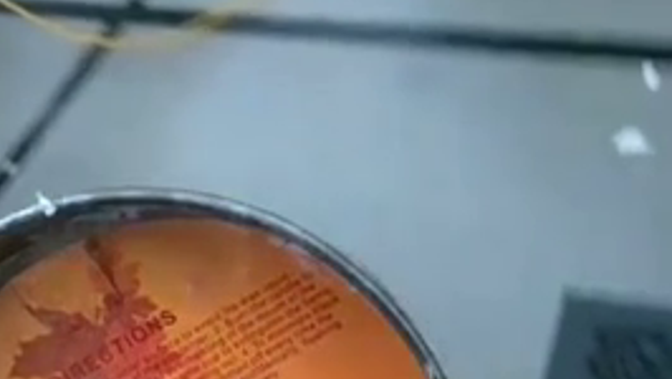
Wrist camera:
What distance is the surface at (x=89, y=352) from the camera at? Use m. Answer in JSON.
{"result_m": 0.1}
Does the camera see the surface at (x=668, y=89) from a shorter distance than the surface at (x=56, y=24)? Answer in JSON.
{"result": true}
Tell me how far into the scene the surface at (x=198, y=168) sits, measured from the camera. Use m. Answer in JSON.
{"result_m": 1.9}
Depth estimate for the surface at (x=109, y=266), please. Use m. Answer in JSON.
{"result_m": 0.1}
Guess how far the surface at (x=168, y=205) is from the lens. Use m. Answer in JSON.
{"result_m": 0.1}
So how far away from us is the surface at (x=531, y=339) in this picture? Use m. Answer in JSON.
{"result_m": 1.4}
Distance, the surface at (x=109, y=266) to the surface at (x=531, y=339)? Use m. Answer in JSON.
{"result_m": 1.3}
